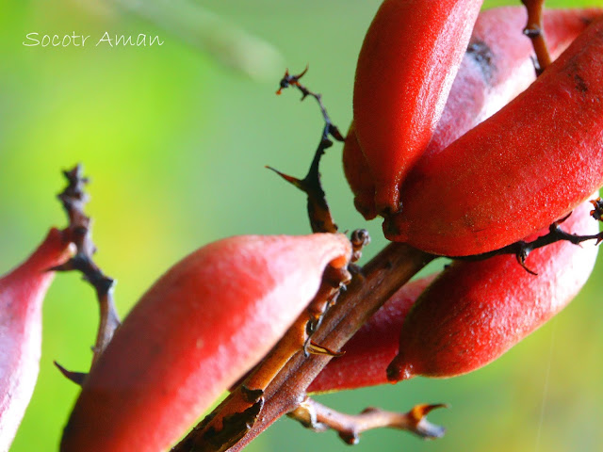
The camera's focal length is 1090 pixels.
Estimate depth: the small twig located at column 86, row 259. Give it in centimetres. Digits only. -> 23.9
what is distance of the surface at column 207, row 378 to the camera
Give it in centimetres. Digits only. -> 18.0
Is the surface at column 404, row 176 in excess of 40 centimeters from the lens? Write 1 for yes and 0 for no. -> 0
